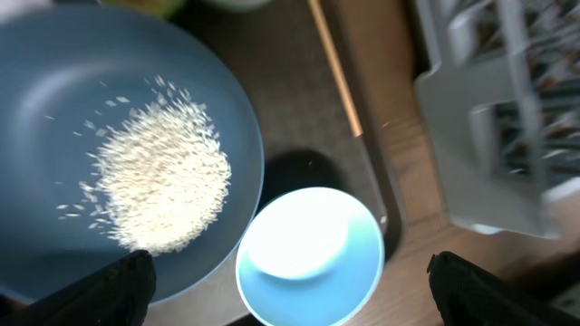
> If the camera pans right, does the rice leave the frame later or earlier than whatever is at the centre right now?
Earlier.
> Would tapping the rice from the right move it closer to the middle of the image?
No.
